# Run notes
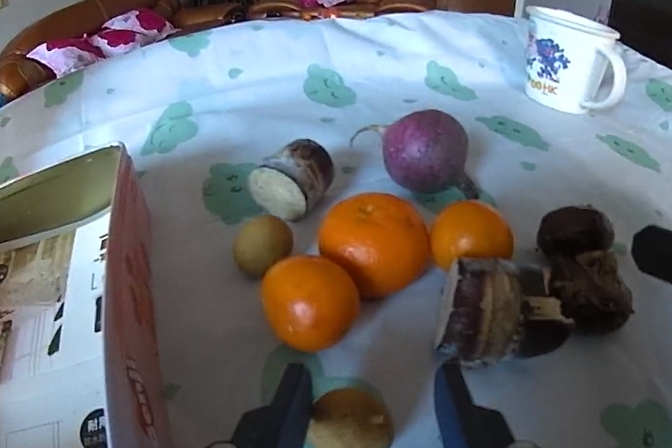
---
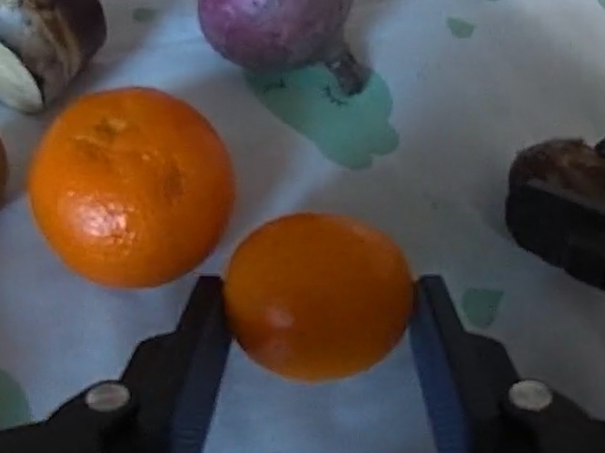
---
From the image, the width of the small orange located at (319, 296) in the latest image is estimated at 3.8cm.
